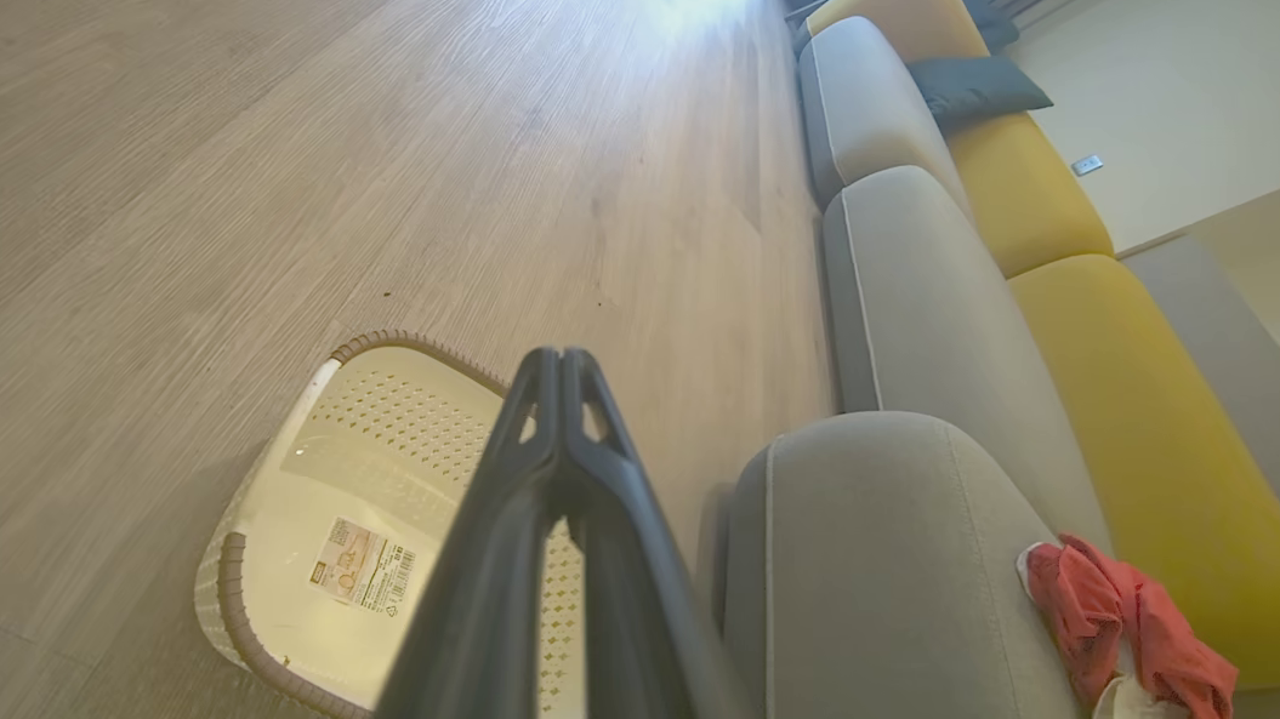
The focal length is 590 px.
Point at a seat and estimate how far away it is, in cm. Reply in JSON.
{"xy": [872, 578], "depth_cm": 61.0}
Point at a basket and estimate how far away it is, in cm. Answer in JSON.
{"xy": [290, 506], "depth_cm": 46.3}
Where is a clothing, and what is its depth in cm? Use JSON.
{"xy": [1120, 628], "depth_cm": 49.9}
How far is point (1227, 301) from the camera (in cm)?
178.1
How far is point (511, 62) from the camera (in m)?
0.99
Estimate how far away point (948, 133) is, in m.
2.48
